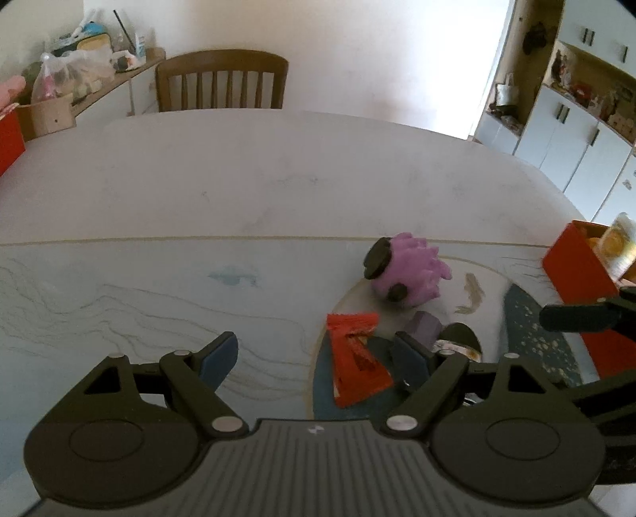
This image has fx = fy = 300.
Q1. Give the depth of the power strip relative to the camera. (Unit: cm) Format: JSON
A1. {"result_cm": null}

